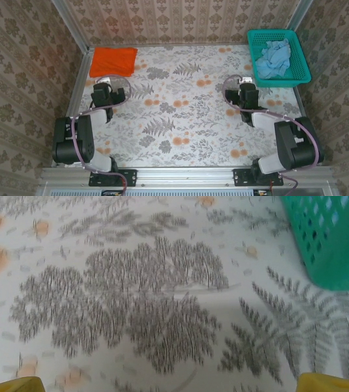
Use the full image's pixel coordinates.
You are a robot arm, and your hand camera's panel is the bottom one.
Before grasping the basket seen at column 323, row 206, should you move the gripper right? yes
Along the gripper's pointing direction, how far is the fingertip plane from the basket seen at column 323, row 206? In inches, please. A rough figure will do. about 4 inches
